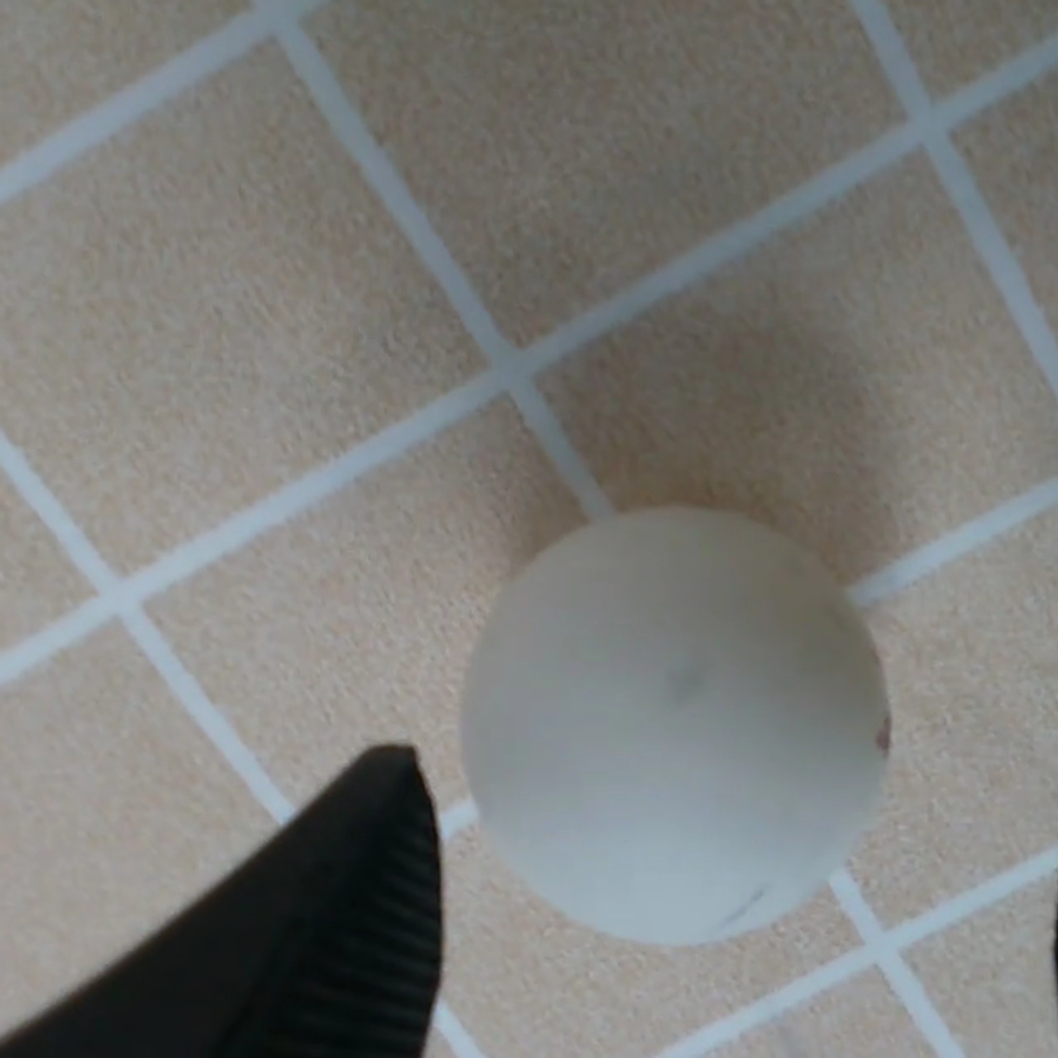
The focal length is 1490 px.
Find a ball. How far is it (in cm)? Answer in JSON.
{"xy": [674, 717], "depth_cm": 11.7}
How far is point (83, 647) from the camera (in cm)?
15.2
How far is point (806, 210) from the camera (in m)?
0.141
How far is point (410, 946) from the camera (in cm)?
10.6
